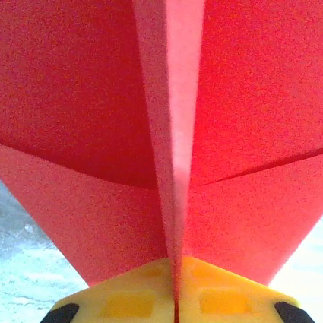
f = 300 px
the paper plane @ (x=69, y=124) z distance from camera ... 7.4 cm
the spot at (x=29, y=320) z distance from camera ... 11.4 cm
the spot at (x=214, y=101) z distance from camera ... 7.2 cm
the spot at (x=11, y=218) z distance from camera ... 10.1 cm
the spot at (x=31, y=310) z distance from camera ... 11.3 cm
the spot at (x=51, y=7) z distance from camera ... 6.9 cm
